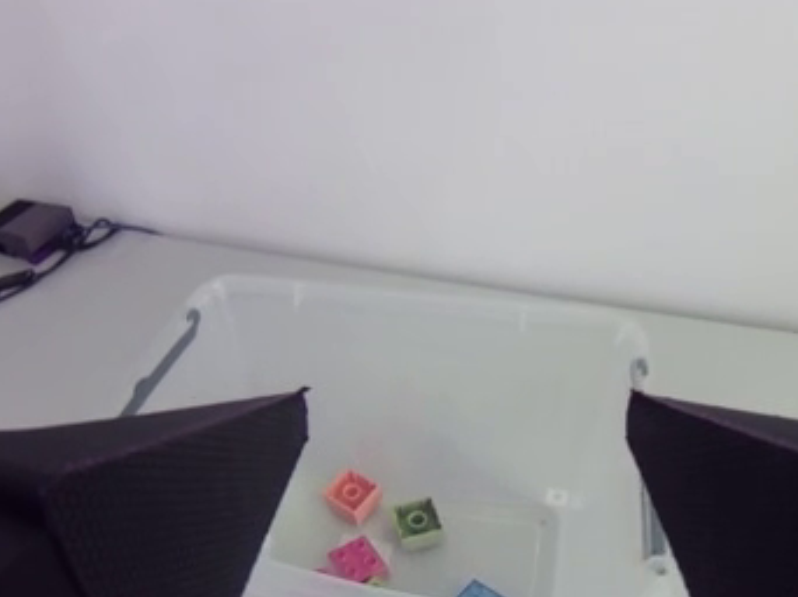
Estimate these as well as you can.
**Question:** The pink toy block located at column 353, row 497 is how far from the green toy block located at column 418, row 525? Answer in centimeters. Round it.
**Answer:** 6 cm.

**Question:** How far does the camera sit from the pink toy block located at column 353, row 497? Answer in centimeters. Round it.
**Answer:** 37 cm.

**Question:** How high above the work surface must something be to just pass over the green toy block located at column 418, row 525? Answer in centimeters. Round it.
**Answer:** 3 cm.

